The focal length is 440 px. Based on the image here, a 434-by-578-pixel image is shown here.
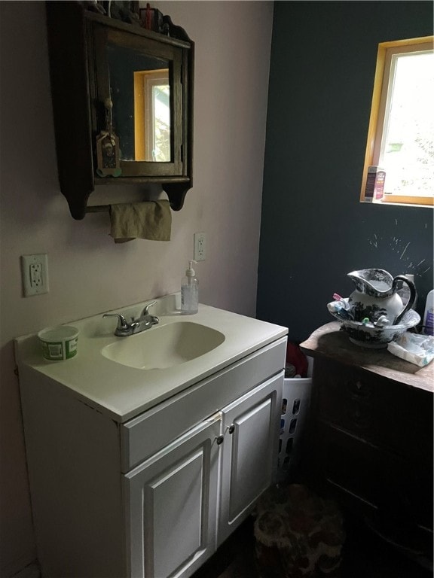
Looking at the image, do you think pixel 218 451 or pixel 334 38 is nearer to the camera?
pixel 218 451

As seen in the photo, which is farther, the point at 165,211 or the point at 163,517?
the point at 165,211

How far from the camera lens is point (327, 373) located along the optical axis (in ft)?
5.35

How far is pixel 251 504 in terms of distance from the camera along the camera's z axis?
5.44ft

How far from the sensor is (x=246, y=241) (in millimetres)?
2154

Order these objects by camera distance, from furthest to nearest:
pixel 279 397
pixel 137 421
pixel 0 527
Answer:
pixel 279 397 → pixel 0 527 → pixel 137 421

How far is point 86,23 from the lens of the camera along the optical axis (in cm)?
114

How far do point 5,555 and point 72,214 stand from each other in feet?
3.63

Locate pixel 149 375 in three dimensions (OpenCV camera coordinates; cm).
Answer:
(-19, 24, 121)

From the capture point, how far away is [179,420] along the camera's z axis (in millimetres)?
1199

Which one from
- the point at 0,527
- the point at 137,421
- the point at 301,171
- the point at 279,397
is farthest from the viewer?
the point at 301,171

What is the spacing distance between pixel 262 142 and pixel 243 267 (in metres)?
0.61

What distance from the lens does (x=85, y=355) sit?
132 cm

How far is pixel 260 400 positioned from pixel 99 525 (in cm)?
64

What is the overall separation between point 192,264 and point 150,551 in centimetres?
106

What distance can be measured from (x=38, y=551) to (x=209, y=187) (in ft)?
4.87

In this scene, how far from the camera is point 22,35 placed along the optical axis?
1168 millimetres

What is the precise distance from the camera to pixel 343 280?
1986mm

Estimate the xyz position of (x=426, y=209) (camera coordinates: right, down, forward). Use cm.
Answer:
(81, -31, 170)

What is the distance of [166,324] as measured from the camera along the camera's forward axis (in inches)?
63.9

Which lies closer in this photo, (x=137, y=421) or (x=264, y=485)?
(x=137, y=421)

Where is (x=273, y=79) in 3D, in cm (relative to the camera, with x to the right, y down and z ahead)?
(26, -97, 204)

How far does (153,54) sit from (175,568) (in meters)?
1.56
